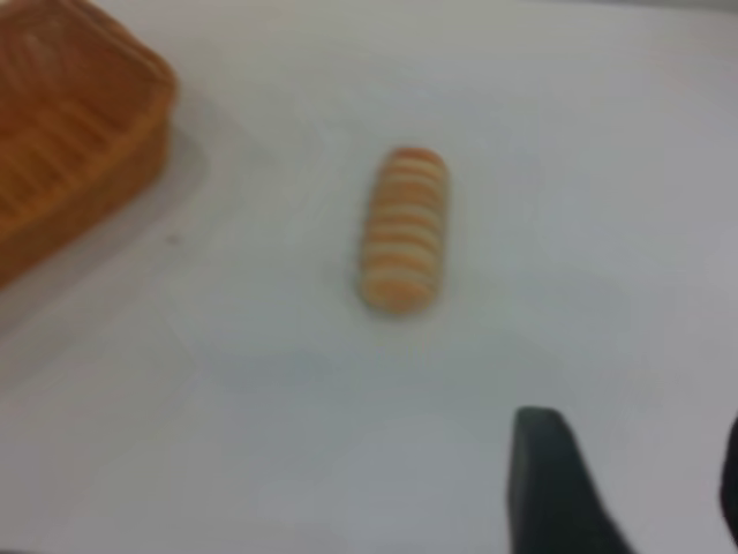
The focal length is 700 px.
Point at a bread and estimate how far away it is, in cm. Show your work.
Pixel: (403, 227)
Endpoints: (362, 227), (445, 234)
Size in the image = sqrt((445 - 362)^2 + (234 - 227)^2) = 83 px
Physical size: about 6.6 cm
Depth = focal length * physical size / size in the image = 700 * 6.6 / 83 = 55.7 cm
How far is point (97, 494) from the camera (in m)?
0.455
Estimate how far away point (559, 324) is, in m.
0.513
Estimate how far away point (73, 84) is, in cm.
58.5
